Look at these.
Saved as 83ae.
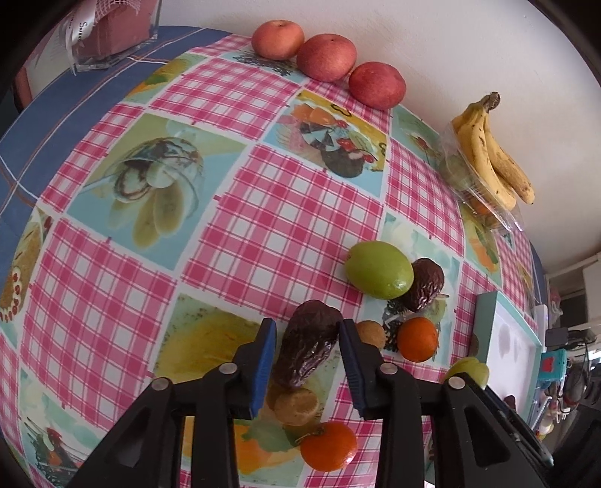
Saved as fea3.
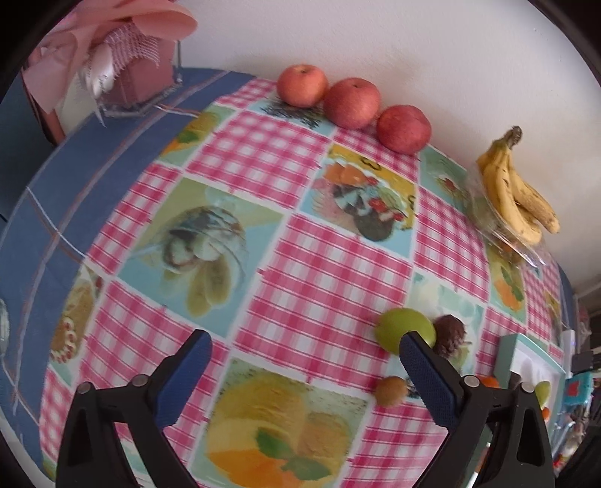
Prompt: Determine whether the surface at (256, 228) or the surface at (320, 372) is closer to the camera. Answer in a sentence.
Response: Of the two, the surface at (256, 228) and the surface at (320, 372), the one nearest the camera is the surface at (320, 372).

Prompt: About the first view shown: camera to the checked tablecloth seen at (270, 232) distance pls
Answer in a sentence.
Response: The range from the camera to the checked tablecloth seen at (270, 232) is 15.4 cm.

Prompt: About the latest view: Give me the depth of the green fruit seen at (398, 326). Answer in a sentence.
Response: The camera's distance to the green fruit seen at (398, 326) comes out to 15.2 cm.

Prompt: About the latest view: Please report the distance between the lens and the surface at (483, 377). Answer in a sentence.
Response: In camera coordinates, the surface at (483, 377) has a depth of 18.0 cm.

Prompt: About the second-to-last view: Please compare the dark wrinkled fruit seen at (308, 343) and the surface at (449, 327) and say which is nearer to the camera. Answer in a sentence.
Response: Looking at the dark wrinkled fruit seen at (308, 343) and the surface at (449, 327), the camera sits closer to the dark wrinkled fruit seen at (308, 343).

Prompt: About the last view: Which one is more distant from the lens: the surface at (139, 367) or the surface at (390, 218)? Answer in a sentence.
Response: Of the two, the surface at (139, 367) and the surface at (390, 218), the farther is the surface at (390, 218).

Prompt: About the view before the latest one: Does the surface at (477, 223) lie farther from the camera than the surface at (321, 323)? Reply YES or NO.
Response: YES

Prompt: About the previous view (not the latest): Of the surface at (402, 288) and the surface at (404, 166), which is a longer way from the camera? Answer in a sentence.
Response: Given the surface at (402, 288) and the surface at (404, 166), the farther one from the lens is the surface at (404, 166).

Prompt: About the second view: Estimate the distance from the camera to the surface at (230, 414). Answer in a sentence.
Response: The distance from the camera to the surface at (230, 414) is 13.5 cm.

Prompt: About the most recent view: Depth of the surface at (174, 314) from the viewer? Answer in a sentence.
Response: Relative to the camera, the surface at (174, 314) sits at a depth of 15.3 cm.

